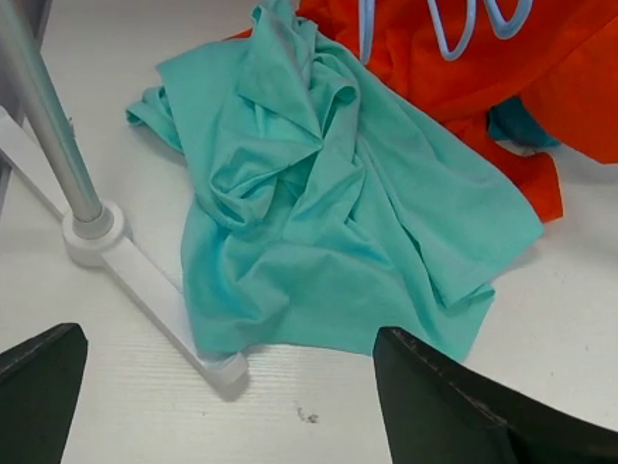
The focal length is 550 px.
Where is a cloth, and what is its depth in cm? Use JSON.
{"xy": [344, 220], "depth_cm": 48.1}
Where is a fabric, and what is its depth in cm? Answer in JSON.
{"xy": [606, 66], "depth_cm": 37.8}
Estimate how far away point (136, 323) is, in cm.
47.1
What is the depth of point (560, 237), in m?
0.491
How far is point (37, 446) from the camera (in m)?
0.117
